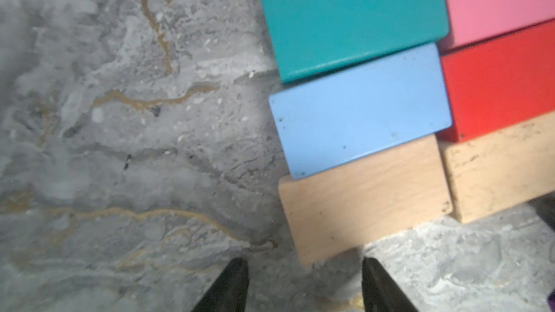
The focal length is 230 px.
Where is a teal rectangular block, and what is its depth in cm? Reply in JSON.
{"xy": [346, 14], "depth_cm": 7.6}
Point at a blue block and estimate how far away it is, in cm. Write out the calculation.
Pixel: (378, 104)
Edge pixels: (280, 138), (444, 83)
Size in pixels = √((444 − 280)² + (138 − 83)²) = 173 px
Real size ≈ 5.9 cm
Distance = focal length × real size ÷ size in pixels = 230 × 5.9 ÷ 173 = 7.8 cm
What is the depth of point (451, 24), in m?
0.079
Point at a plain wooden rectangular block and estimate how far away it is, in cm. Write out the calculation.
Pixel: (369, 198)
Edge pixels: (288, 222), (445, 178)
Size in pixels = √((445 − 288)² + (222 − 178)²) = 163 px
Real size ≈ 5.8 cm
Distance = focal length × real size ÷ size in pixels = 230 × 5.8 ÷ 163 = 8.2 cm
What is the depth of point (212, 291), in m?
0.074
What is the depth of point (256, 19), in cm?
8.8
